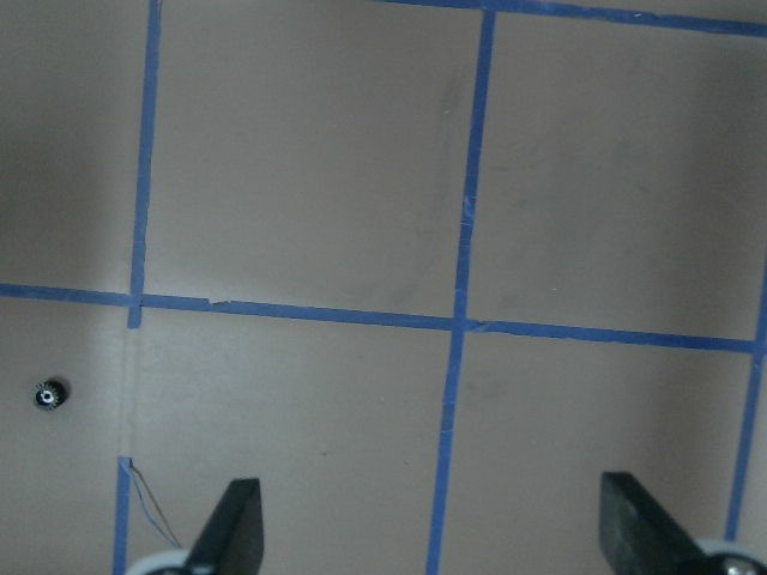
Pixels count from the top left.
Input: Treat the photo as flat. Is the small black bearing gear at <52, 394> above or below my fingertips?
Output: Above
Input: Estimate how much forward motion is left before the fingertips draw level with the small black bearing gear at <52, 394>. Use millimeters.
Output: About 258 mm
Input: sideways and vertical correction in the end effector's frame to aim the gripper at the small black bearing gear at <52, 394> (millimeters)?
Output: 267 mm to the left, then 53 mm down
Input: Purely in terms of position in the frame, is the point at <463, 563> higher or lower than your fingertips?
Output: Lower
